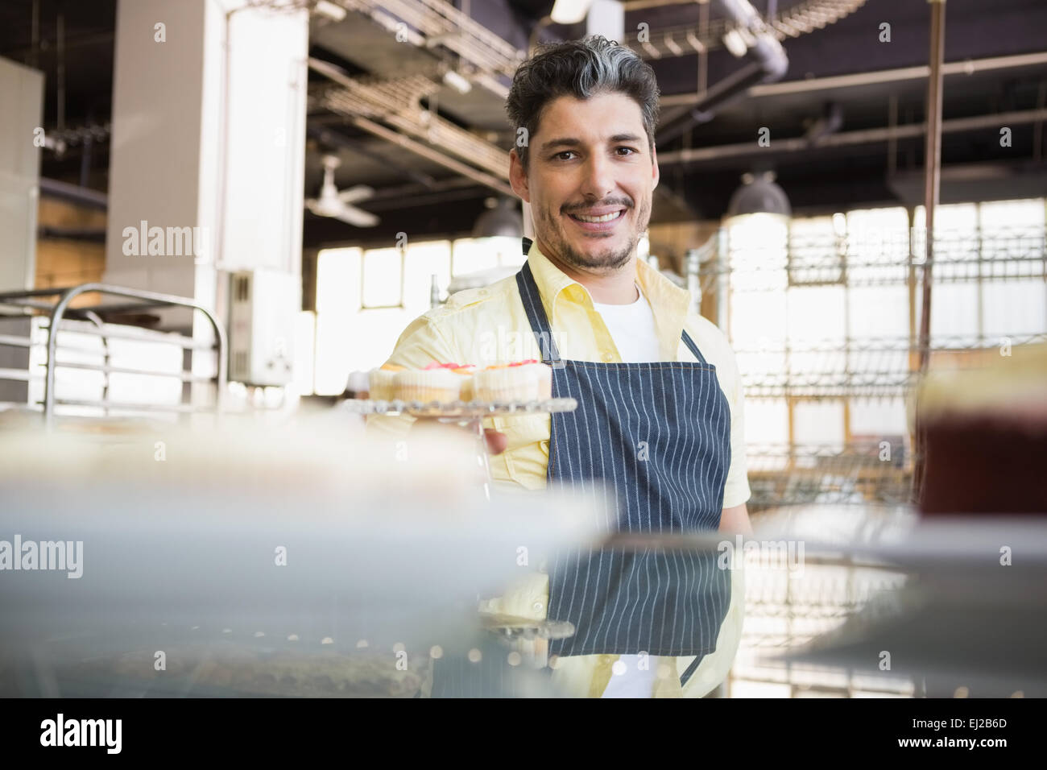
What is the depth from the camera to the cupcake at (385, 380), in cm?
87.6
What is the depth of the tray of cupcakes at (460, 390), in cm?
86.2
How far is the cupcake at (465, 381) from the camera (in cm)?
90.7
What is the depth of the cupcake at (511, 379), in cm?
86.8
